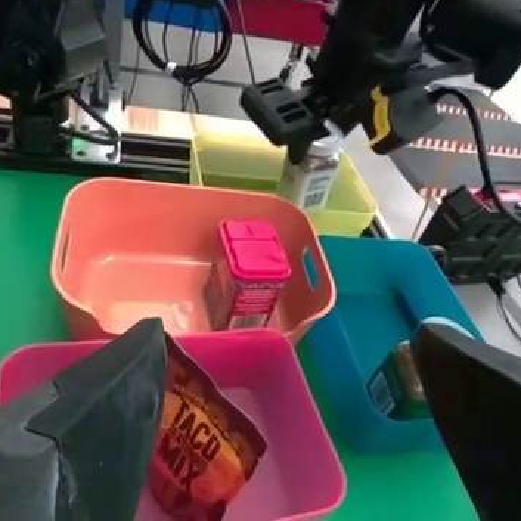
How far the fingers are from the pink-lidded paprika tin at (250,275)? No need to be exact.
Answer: 25 cm
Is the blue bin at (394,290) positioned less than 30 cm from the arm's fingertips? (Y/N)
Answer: N
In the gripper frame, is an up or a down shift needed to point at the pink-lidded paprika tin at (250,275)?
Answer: down
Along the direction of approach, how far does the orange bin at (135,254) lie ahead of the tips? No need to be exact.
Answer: 33 cm
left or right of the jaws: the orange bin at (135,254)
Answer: left
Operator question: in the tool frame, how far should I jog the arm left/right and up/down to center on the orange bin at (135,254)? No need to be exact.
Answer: 12 cm to the left, 10 cm down
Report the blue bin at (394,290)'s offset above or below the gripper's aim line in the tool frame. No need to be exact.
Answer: 15 cm down
